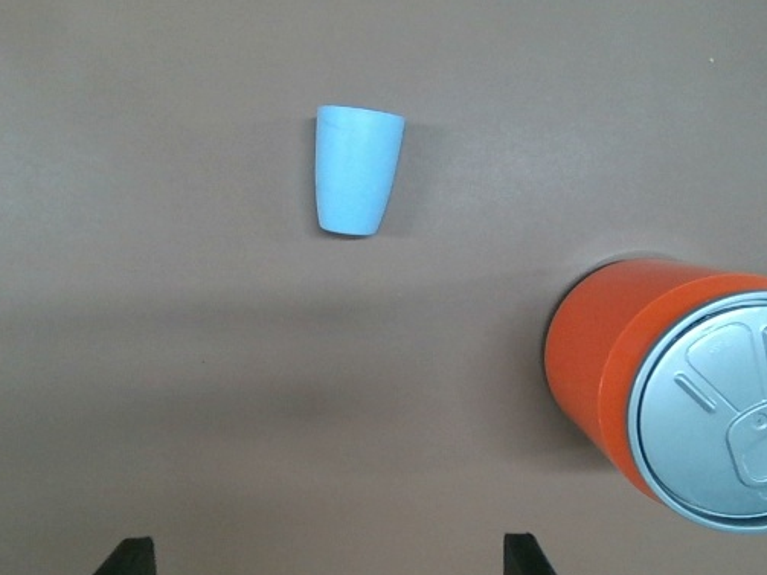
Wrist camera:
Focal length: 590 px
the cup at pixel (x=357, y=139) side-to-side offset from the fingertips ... 0.4cm to the right
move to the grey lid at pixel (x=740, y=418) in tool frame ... 25.6cm to the right, then 2.5cm down, then 21.6cm forward
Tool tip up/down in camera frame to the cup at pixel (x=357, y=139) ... Up
